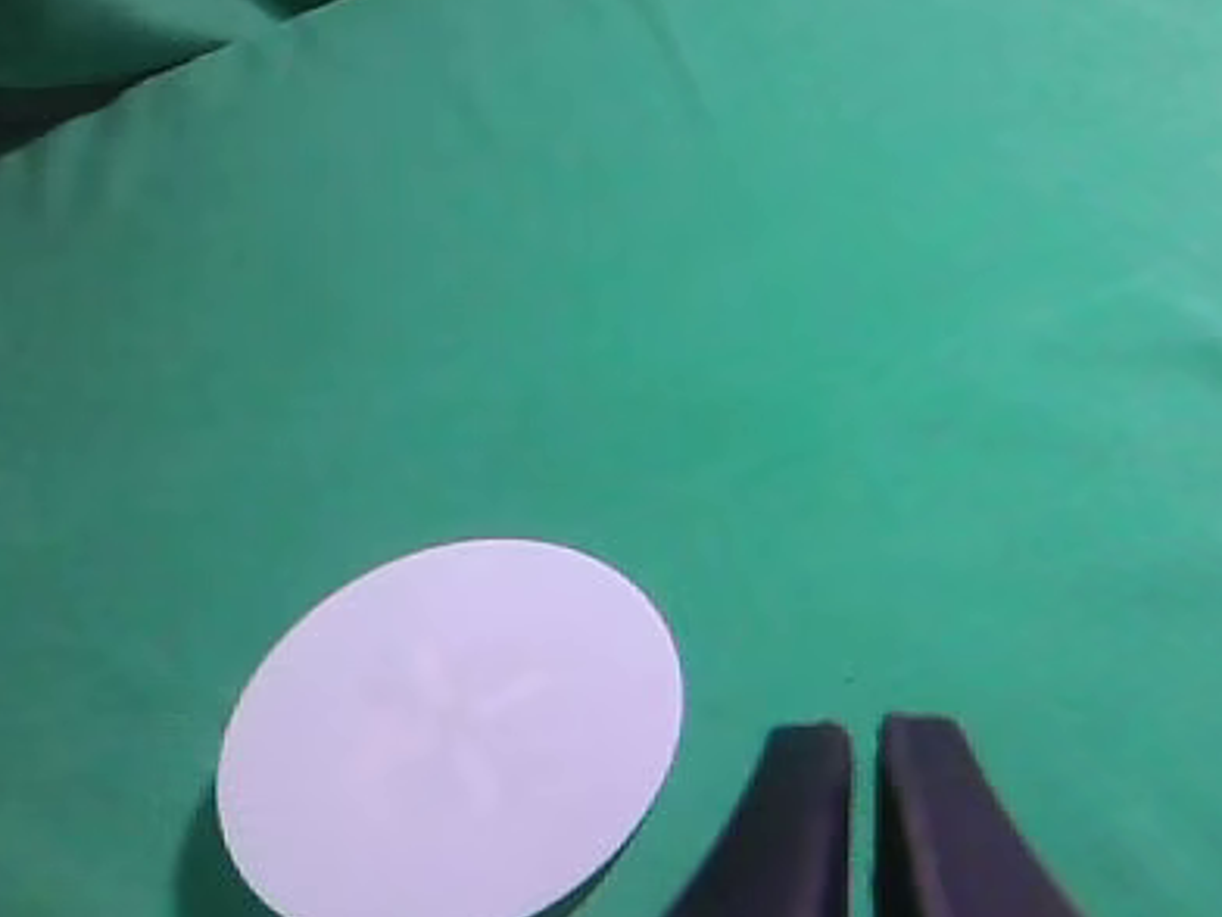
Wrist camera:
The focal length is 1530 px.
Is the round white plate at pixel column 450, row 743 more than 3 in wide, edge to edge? Yes
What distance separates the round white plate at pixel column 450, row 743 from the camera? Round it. 15 in
